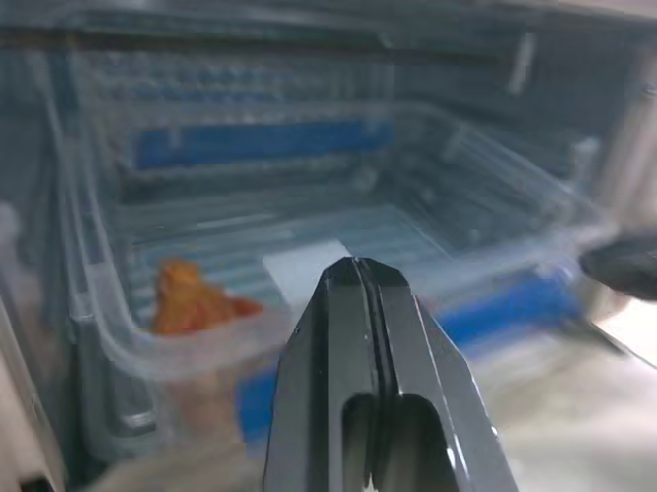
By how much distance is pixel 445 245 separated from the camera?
332 millimetres

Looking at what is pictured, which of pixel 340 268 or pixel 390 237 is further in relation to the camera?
pixel 390 237

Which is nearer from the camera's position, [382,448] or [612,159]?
[382,448]

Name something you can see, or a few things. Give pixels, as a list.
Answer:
- white label [306,268]

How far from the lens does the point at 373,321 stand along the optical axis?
2.76 inches

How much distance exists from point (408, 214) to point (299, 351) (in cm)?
31.8

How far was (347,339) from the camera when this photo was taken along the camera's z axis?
0.07 meters

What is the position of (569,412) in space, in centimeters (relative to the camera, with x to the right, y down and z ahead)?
(13.0, 9.0, 21.6)

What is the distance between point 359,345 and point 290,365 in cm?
1.2

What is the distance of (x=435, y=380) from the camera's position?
62 mm

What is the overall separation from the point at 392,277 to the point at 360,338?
2.0cm

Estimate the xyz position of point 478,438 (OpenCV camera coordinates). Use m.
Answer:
(0.022, 0.028, 0.058)

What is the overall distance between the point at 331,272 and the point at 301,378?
0.090 ft

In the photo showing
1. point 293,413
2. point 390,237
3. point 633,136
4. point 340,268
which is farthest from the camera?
point 390,237

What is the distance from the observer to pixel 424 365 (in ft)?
0.21

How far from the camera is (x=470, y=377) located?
0.07m

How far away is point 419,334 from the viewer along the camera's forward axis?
6.9 centimetres

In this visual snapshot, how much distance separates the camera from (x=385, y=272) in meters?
0.09
